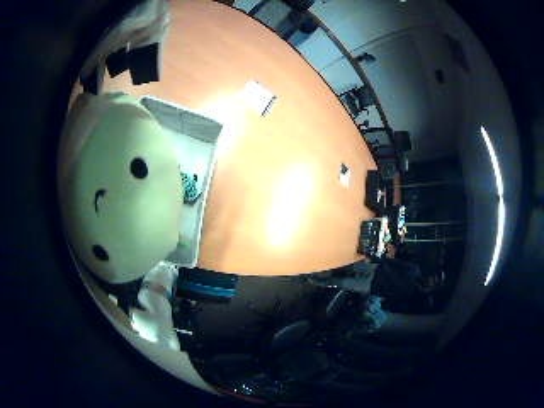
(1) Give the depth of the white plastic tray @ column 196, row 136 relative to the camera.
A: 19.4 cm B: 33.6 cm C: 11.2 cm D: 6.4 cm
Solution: B
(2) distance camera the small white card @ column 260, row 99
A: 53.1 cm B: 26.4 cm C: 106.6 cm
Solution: A
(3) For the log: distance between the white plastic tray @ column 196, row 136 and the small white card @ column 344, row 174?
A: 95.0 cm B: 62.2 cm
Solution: A
